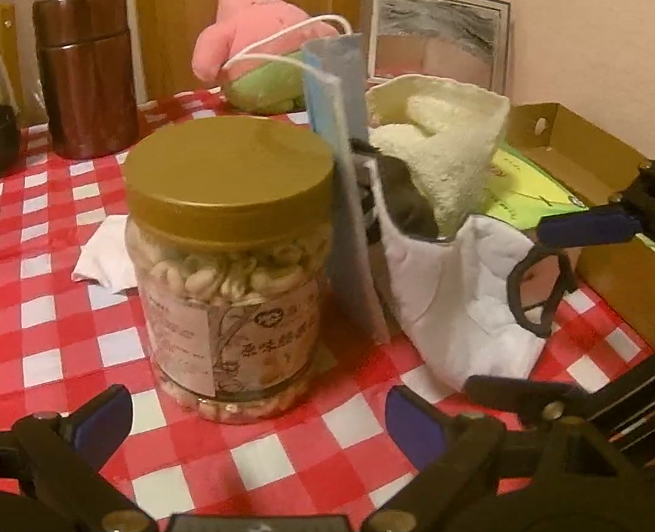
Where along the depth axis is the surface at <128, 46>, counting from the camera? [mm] The depth is 448 mm.
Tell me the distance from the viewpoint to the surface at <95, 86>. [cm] Looks like 43.0 cm.
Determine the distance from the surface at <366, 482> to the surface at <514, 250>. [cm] Somewhere around 15.3 cm.
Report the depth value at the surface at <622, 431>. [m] About 0.123 m from the camera.
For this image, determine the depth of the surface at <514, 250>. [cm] Close to 25.2 cm.
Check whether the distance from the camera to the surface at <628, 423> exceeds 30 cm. no
